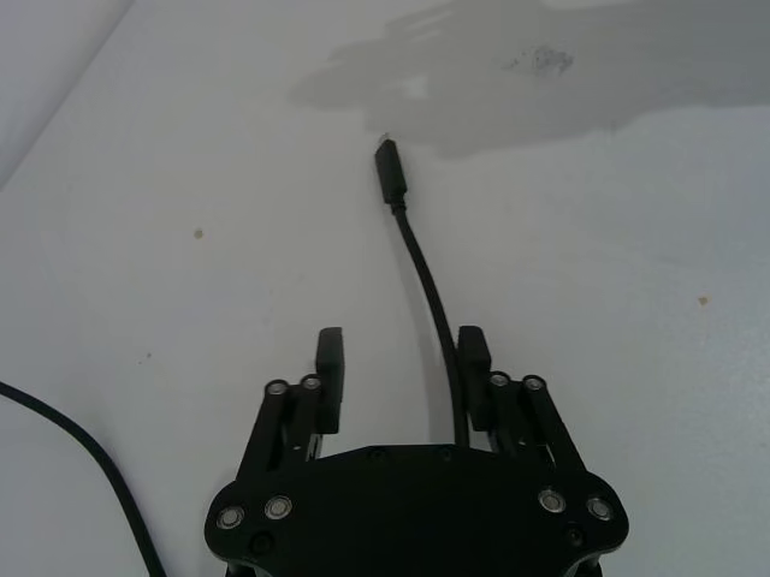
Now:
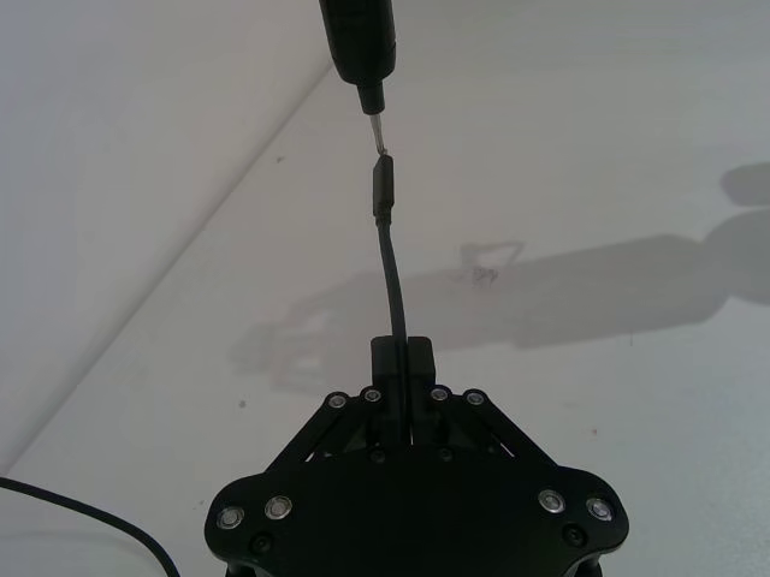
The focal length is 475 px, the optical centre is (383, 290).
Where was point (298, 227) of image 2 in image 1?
out of view
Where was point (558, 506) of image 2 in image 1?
on the gripper
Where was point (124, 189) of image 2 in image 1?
out of view
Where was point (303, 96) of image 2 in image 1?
out of view
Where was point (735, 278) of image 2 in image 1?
out of view
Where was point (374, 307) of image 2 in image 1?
[385, 103]
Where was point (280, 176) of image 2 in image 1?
out of view
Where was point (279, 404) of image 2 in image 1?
[247, 234]
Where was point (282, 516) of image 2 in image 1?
on the gripper
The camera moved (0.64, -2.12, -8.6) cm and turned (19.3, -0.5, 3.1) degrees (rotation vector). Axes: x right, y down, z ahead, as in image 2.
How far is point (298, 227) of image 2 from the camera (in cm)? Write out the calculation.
In image 1: out of view, so can't triangulate
Depth ≈ 40.9 cm
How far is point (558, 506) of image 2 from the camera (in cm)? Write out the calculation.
In image 1: it moves with the camera, so can't triangulate
Depth ≈ 10.3 cm
